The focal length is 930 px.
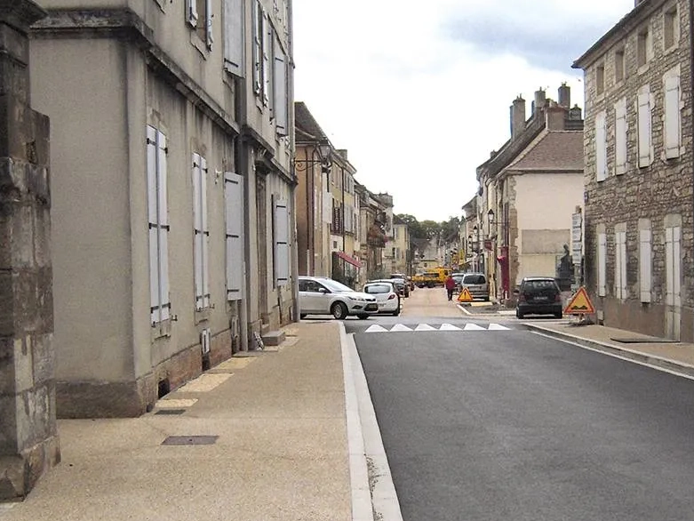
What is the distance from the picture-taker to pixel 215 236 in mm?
14425

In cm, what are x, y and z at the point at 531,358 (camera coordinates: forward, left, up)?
(1614, -323, -172)

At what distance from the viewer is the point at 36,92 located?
9.38 meters

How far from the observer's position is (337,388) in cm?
1180

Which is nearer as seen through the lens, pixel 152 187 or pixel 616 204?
pixel 152 187

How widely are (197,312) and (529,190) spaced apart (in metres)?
35.6

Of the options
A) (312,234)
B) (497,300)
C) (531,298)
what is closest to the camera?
(531,298)

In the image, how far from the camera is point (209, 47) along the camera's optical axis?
45.8 ft

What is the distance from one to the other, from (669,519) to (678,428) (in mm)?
3385

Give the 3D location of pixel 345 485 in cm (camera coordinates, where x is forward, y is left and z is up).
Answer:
(658, 1, -159)

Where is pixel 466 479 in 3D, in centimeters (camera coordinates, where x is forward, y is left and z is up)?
(696, -90, -164)

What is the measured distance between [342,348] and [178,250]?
6.66 m

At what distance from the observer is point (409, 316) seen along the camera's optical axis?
118 ft

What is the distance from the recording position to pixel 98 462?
7.28m

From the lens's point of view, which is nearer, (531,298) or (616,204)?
(616,204)

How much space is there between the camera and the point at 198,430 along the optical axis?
28.5 feet

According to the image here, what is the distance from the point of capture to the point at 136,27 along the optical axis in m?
9.33

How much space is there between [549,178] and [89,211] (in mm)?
39422

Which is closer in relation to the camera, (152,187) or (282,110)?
(152,187)

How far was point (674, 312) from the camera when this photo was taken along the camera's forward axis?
65.2 ft

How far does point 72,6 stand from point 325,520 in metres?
6.09

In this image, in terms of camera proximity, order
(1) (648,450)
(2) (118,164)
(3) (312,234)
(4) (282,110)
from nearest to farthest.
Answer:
(1) (648,450) → (2) (118,164) → (4) (282,110) → (3) (312,234)

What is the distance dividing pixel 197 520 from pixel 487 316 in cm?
3263
